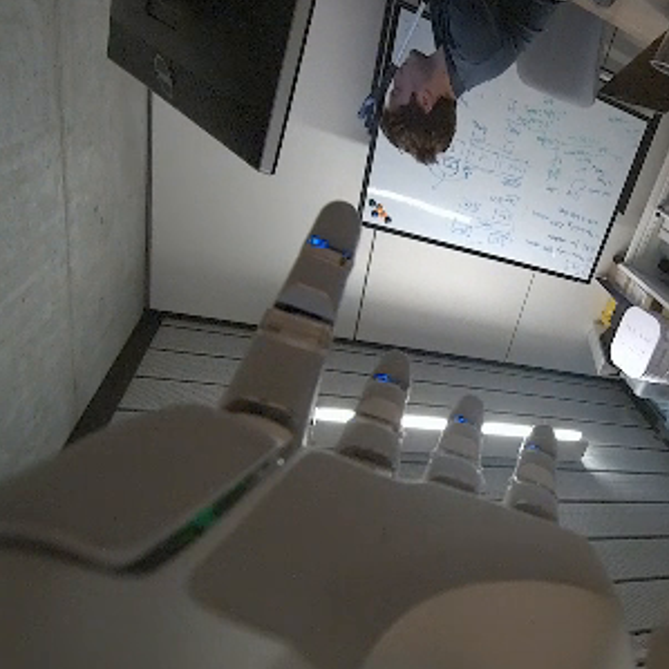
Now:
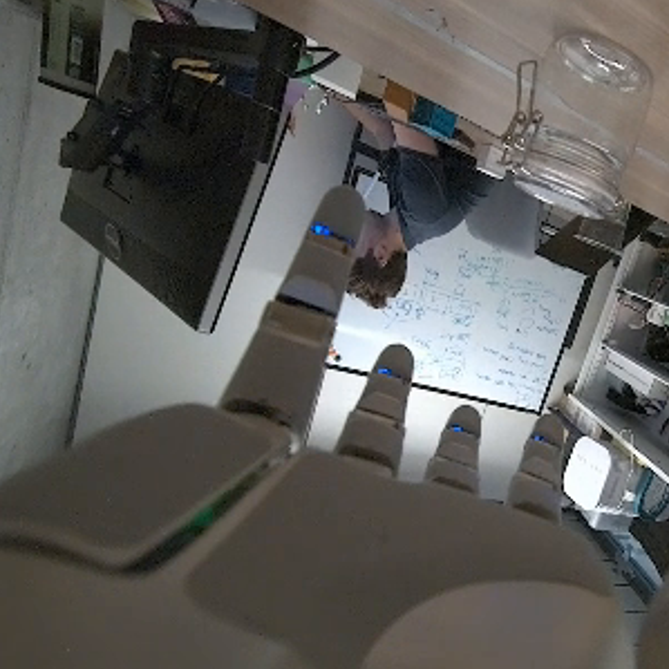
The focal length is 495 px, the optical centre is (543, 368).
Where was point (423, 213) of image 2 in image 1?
[473, 51]
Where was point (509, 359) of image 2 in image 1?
[558, 224]
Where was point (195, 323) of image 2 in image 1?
[256, 163]
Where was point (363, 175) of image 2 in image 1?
[405, 11]
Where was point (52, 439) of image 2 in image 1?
[133, 295]
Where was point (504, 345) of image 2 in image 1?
[554, 209]
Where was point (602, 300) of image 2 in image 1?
[661, 161]
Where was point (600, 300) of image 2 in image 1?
[658, 161]
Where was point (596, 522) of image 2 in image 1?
[641, 390]
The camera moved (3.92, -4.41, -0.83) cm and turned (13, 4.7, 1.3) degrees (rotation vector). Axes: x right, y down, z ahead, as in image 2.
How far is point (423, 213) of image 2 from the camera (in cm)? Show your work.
Match in image 1: (473, 51)
Lens distortion: small, but non-square pixels can throw off triangulation
Estimated depth ≈ 157.1 cm
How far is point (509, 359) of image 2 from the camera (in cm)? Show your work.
Match in image 1: (558, 224)
Lens distortion: small, but non-square pixels can throw off triangulation
Estimated depth ≈ 248.9 cm
